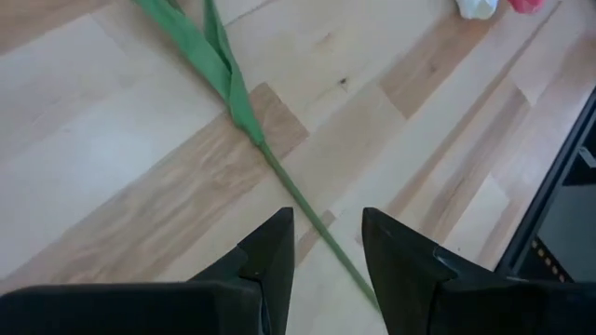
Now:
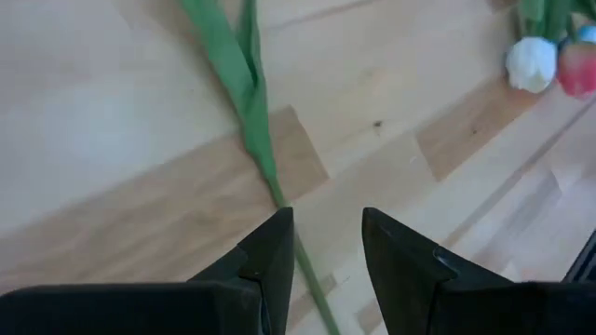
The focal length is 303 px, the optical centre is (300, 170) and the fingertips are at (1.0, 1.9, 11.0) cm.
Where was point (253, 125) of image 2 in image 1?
[237, 106]
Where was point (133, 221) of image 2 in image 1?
[162, 199]
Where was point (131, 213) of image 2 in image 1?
[159, 192]
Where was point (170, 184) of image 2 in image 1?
[184, 164]
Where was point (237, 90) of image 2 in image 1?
[218, 81]
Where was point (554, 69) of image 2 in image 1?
out of view
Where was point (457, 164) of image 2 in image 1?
[422, 100]
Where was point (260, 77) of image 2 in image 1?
[233, 66]
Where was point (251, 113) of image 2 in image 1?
[233, 96]
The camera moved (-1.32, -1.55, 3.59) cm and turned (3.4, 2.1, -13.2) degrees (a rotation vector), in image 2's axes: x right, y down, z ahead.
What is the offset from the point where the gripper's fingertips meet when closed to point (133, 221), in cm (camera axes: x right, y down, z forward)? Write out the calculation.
Same point in image 1: (162, 199)
Lens distortion: small
With the camera's turn undone = (162, 199) rotated by (-3.4, -2.1, 13.2) degrees = (143, 183)
Parallax in y = 183 − 221 = -38 px
Pixels from centre = 183 − 170 = 13 px
Depth = (focal length × move down − pixels from centre × move ahead) / parallax = (303 × (-1.55) − 13 × 3.59) / (-38) = (-469.65 − 46.67) / (-38) = -516.32 / (-38) = 13.6 cm
Right of the camera = (x − centre x) × depth / focal length = (133 − 300) × 13.6 / 303 = -7.5 cm
Down from the camera = (y − centre y) × depth / focal length = (221 − 170) × 13.6 / 303 = 2.3 cm
Offset = (right, down, depth) − fingertips = (-7.5, 2.3, 13.6) − (1.0, 1.9, 11.0) = (-8.5, 0.4, 2.6) cm
Between the fingers? no
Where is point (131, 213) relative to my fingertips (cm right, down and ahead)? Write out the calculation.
Same point in image 1: (159, 192)
Lens distortion: small
With the camera's turn undone = (159, 192) rotated by (-3.4, -2.1, 13.2) degrees = (141, 176)
Parallax in y = 176 − 213 = -37 px
Pixels from centre = 176 − 170 = 6 px
Depth = (focal length × move down − pixels from centre × move ahead) / parallax = (303 × (-1.55) − 6 × 3.59) / (-37) = (-469.65 − 21.54) / (-37) = -491.19 / (-37) = 13.3 cm
Right of the camera = (x − centre x) × depth / focal length = (131 − 300) × 13.3 / 303 = -7.4 cm
Down from the camera = (y − centre y) × depth / focal length = (213 − 170) × 13.3 / 303 = 1.9 cm
Offset = (right, down, depth) − fingertips = (-7.4, 1.9, 13.3) − (1.0, 1.9, 11.0) = (-8.4, 0.0, 2.3) cm
Between the fingers? no
